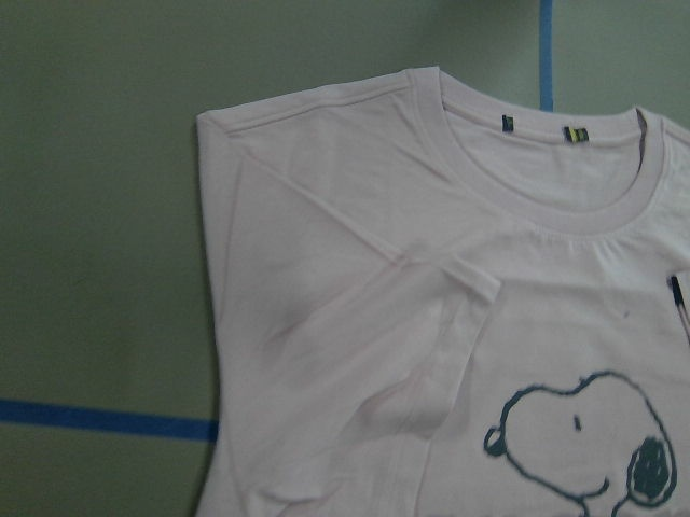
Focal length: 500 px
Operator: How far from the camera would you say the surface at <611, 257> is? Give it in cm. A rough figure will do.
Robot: Around 32 centimeters.
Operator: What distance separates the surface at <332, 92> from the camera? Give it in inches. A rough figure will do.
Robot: Around 12 inches.
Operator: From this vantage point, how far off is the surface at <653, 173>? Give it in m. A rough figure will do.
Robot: Around 0.35 meters.
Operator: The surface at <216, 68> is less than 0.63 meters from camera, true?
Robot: Yes.
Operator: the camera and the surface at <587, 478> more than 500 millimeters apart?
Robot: No.
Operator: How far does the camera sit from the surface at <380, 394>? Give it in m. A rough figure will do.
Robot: Around 0.27 meters.
